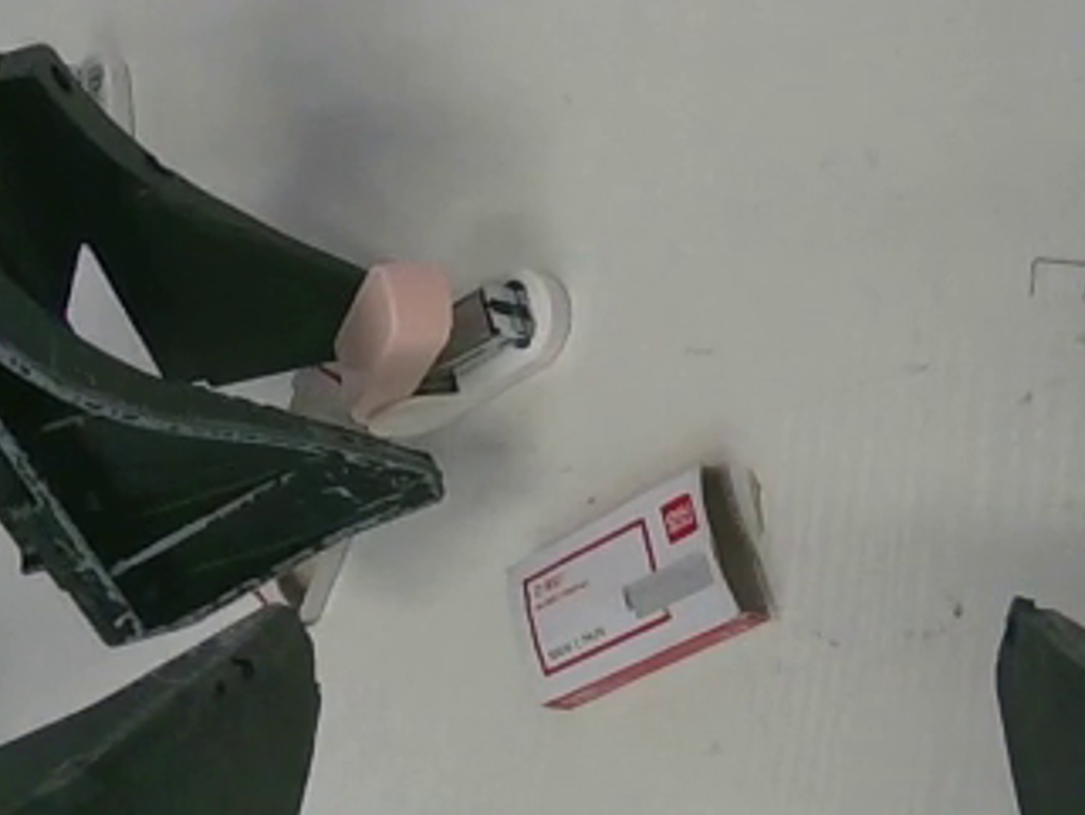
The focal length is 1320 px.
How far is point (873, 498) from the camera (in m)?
0.297
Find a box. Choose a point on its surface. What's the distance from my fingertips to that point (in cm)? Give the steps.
Where the fingertips would meet: pixel (658, 635), depth: about 14.9 cm
Box: pixel (654, 586), depth: about 31.5 cm
Ahead = object depth - fingertip depth = 31.5 - 14.9 = 16.6 cm
Right of the fingertips: about -0.3 cm
Down from the fingertips: about 0.8 cm
Distance = sqrt(ahead^2 + right^2 + down^2) = sqrt(16.6^2 + (-0.3)^2 + 0.8^2) = 16.6 cm
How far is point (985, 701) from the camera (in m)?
0.279
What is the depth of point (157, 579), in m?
0.305
